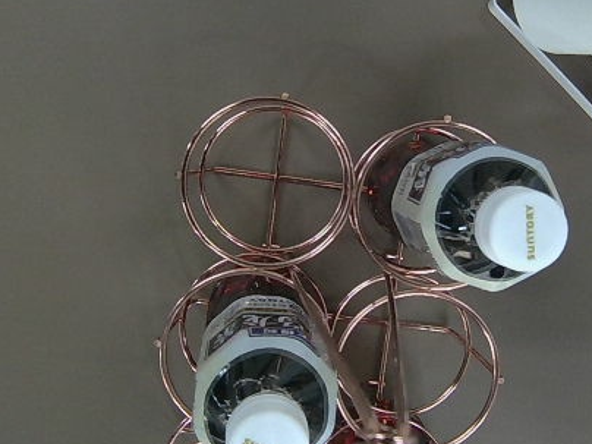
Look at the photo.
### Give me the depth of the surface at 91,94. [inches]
17.8 inches

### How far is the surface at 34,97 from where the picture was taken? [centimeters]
45.4 centimeters

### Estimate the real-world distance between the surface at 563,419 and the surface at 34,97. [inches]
16.4 inches

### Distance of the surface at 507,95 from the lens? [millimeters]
450 millimeters

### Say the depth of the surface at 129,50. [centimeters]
45.1 centimeters

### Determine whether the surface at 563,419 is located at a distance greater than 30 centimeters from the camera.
yep

